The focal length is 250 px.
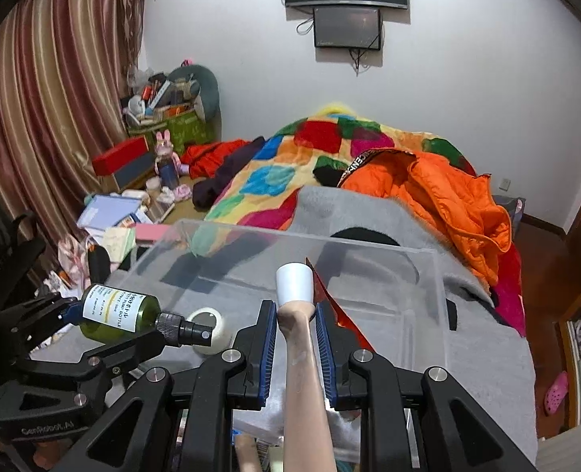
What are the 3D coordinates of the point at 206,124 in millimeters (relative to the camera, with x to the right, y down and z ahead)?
(-640, -861, 1685)

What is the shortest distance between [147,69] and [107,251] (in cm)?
180.2

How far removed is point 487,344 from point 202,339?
26.6 cm

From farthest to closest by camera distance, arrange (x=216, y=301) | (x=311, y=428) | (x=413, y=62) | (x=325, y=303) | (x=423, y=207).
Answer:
1. (x=413, y=62)
2. (x=423, y=207)
3. (x=216, y=301)
4. (x=325, y=303)
5. (x=311, y=428)

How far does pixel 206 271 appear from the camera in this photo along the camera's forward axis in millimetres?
291

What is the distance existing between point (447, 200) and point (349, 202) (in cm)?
17.7

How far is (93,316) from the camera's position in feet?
0.375

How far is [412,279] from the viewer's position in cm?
20.6

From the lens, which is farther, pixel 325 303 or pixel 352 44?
pixel 352 44

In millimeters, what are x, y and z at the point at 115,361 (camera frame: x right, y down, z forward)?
(-94, 65, 94)

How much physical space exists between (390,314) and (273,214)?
0.346m

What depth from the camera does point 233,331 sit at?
0.223 metres

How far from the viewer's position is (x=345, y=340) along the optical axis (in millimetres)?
86

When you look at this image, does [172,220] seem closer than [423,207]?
No

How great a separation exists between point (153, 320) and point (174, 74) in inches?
81.08

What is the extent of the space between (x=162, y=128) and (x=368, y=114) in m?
1.384

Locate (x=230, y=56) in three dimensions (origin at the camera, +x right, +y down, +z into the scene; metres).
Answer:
(-0.430, -1.305, 1.400)

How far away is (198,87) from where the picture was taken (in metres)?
1.494

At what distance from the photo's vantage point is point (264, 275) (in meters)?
0.262

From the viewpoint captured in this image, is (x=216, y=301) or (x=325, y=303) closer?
(x=325, y=303)

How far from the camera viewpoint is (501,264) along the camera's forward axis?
45.2 cm

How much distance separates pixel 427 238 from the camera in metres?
0.361

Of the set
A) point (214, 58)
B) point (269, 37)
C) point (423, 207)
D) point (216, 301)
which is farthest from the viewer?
point (214, 58)
